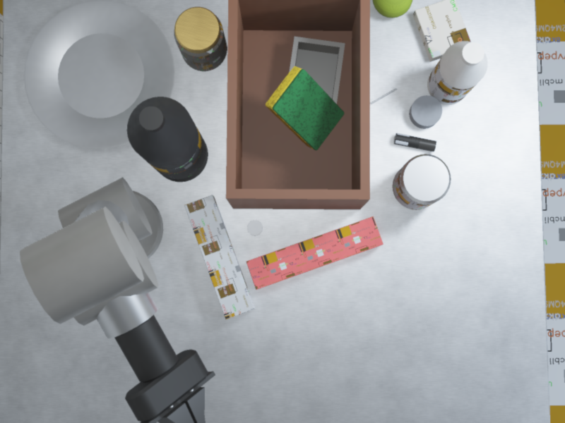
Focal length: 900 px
The estimated depth of the surface at 443,64 from the camera is 1.30 m.
The estimated depth of the surface at 10,190 from the camera is 1.43 m.
The estimated depth of the bottle at 458,72 from the camera is 1.28 m.
